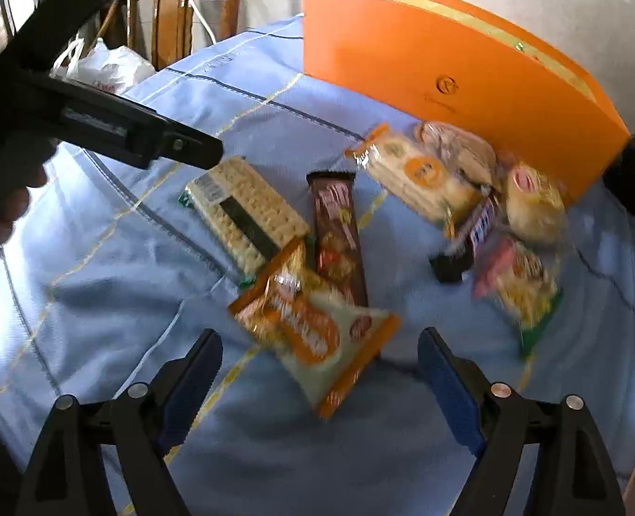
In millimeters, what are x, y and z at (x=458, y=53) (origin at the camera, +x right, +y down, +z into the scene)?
(116, -169, 173)

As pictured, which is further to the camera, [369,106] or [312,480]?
[369,106]

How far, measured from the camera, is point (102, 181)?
214 mm

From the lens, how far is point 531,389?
0.141 m

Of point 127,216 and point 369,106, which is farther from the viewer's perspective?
point 369,106

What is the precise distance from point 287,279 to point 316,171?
0.086 metres

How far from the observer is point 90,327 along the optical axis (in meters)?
0.155

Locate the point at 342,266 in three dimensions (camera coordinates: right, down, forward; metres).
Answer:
(0.014, 0.005, 0.167)

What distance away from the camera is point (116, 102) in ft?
0.263

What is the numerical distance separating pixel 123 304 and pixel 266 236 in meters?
0.112

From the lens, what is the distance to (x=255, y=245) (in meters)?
0.166

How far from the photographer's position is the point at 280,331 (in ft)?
0.484

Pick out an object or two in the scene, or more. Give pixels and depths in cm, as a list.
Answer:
- brown chocolate bar (336, 231): 17.8 cm
- cracker pack (250, 212): 17.4 cm
- orange-and-white packet (315, 334): 14.2 cm

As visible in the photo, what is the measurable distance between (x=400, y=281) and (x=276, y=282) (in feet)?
0.253

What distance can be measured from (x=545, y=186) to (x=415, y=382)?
0.187 meters

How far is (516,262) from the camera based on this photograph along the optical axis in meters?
0.169

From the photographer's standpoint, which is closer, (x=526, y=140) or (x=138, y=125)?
(x=138, y=125)

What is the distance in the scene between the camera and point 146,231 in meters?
0.190
